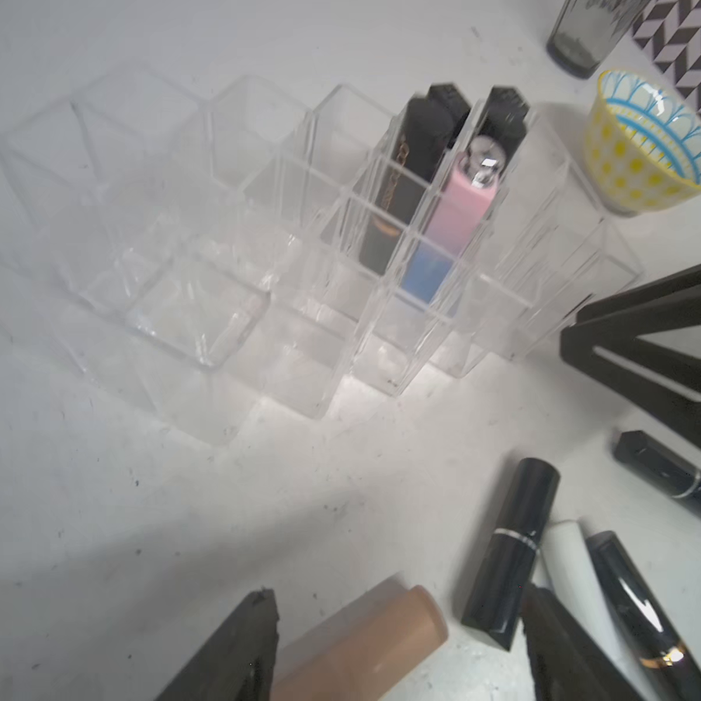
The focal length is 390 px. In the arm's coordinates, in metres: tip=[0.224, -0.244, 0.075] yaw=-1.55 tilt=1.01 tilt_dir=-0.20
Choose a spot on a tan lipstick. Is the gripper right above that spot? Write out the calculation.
Tan lipstick: pixel (358, 649)
Going straight down, the gripper lands at: (328, 603)
Gap right in the picture ≈ 0.009 m
Gap up in the picture ≈ -0.013 m
Picture right, in the arm's axes = (cos(yaw), sin(yaw)) = (cos(-1.55), sin(-1.55)) = (0.021, -1.000)
Picture up, in the arm's axes = (-sin(yaw), cos(yaw)) = (1.000, 0.021)
Move = gap right · picture right + gap up · picture up = 0.009 · (0.021, -1.000) + (-0.013) · (1.000, 0.021) = (-0.013, -0.009) m
Goal = tip + move = (0.224, -0.244) + (-0.013, -0.009) = (0.211, -0.253) m
Length of the move = √((-0.013)² + (-0.009)²) = 0.016 m
Lined up (within 0.02 m)? 0.016 < 0.02, so yes
